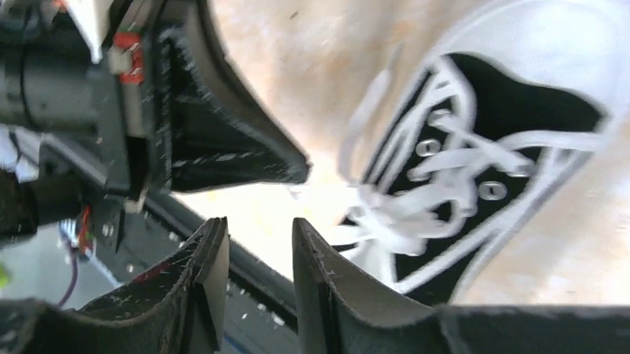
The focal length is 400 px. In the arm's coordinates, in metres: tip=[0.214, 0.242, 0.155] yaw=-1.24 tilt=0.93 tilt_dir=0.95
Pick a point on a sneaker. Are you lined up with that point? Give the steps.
Sneaker: at (530, 80)
Going straight down, the gripper lands at: (346, 191)
Error right in the picture ≈ 0.075 m
Error up in the picture ≈ 0.057 m
Picture right, in the arm's axes = (cos(yaw), sin(yaw)) = (cos(-1.24), sin(-1.24)) = (0.325, -0.946)
Picture up, in the arm's axes = (-sin(yaw), cos(yaw)) = (0.946, 0.325)
Move = error right × picture right + error up × picture up = 0.075 × (0.325, -0.946) + 0.057 × (0.946, 0.325) = (0.078, -0.052) m
New position = tip + move = (0.214, 0.242) + (0.078, -0.052) = (0.292, 0.190) m
Distance to move = √(0.078² + (-0.052)²) = 0.094 m
Lined up (within 0.02 m)? 0.094 ≥ 0.02, so no
